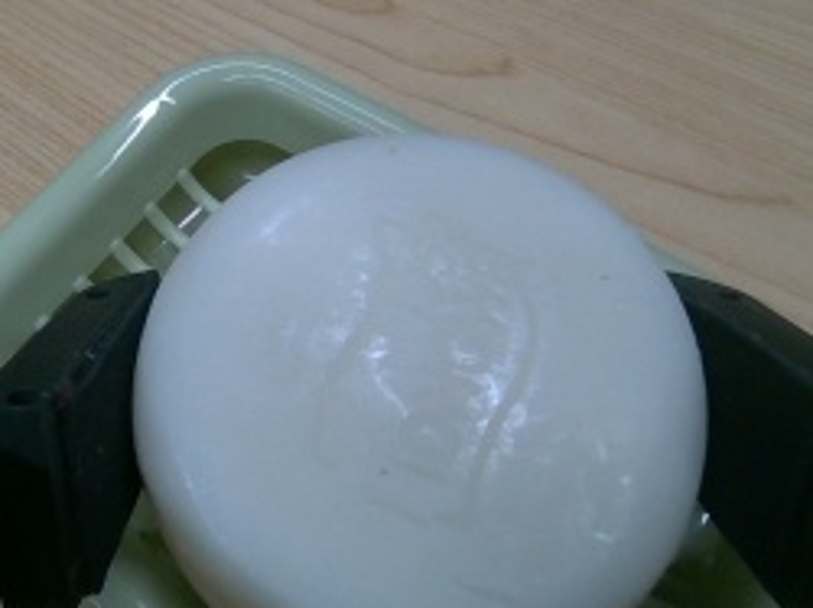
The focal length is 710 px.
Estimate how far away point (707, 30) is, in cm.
16.6
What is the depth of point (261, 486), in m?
0.068
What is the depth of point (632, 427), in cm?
6.9
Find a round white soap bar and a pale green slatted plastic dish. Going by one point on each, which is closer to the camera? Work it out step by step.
Round white soap bar: pixel (417, 385), depth ≈ 7.0 cm
Pale green slatted plastic dish: pixel (245, 108), depth ≈ 12.4 cm
Compare the depths: 7.0 < 12.4
Closer to the camera: round white soap bar
